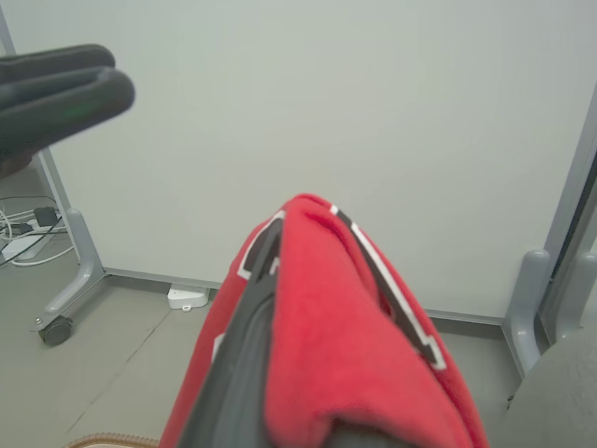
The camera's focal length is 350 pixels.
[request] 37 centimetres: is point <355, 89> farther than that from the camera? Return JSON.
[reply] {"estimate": true}
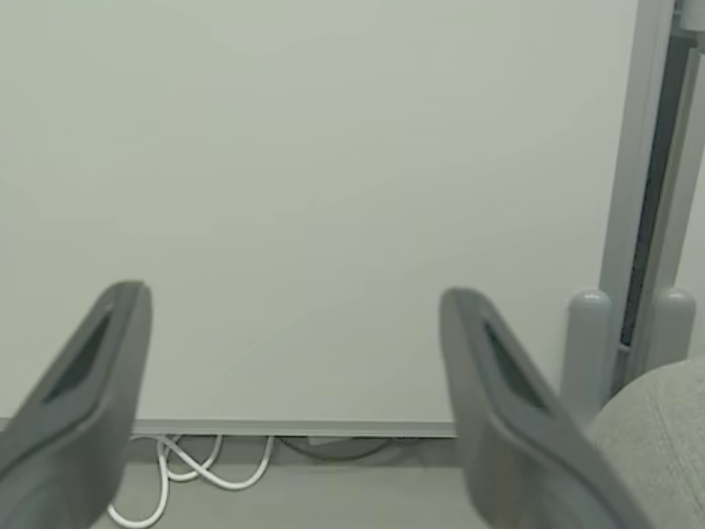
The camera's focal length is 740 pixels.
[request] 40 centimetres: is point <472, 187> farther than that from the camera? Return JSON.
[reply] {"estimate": true}
